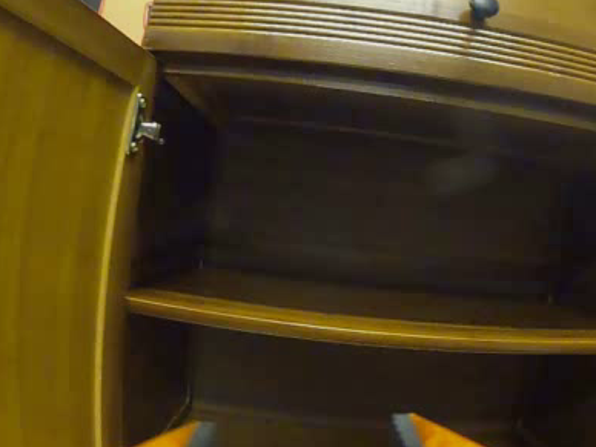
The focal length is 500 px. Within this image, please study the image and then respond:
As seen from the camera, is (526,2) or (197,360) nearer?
(526,2)

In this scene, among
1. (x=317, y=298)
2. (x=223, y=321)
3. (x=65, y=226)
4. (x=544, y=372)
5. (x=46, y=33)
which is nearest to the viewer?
(x=46, y=33)

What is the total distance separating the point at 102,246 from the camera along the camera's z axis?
37.2 centimetres

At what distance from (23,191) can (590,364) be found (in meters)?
0.675

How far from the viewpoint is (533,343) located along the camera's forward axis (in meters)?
0.370

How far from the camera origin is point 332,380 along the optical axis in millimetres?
752

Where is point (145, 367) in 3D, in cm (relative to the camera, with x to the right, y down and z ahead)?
(-16.6, 18.0, 49.7)

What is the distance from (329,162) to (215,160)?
0.170m

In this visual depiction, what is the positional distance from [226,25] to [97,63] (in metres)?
0.127

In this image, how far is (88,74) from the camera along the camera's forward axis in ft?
0.991

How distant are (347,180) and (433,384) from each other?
1.315ft

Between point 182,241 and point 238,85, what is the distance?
25.5cm

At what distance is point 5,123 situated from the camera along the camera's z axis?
230 millimetres

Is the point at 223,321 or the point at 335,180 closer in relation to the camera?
the point at 223,321

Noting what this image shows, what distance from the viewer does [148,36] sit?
386mm

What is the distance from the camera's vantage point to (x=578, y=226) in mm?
656

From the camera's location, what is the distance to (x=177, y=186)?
0.540m

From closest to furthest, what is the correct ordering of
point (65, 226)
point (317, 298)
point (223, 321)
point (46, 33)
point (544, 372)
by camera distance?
point (46, 33), point (65, 226), point (223, 321), point (317, 298), point (544, 372)

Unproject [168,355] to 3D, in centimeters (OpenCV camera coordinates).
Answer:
(-16.7, 19.5, 59.8)

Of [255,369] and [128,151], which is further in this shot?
[255,369]

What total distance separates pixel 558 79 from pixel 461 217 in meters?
0.368

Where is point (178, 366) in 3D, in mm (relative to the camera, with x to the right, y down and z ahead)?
(-173, 238, 677)

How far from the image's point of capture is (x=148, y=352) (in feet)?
1.672
